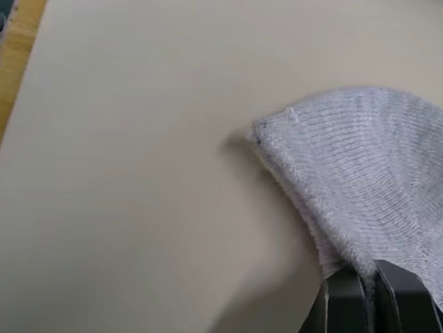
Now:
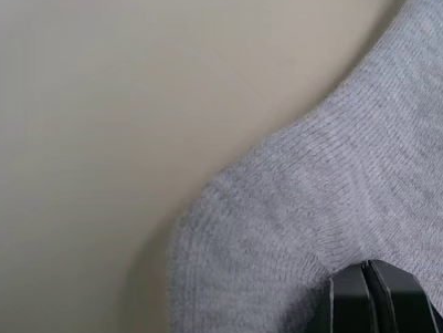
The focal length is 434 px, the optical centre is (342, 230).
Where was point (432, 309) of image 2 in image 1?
on the gripper
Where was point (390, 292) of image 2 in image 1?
on the gripper
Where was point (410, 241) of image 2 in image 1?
out of view
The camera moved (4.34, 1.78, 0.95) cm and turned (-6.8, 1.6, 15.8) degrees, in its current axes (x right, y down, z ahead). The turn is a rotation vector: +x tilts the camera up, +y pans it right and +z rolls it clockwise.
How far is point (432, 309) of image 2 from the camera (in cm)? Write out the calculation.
Match in image 1: it moves with the camera, so can't triangulate
Depth ≈ 7.2 cm
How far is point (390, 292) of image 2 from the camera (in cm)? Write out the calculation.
Match in image 1: it moves with the camera, so can't triangulate
Depth ≈ 7.3 cm
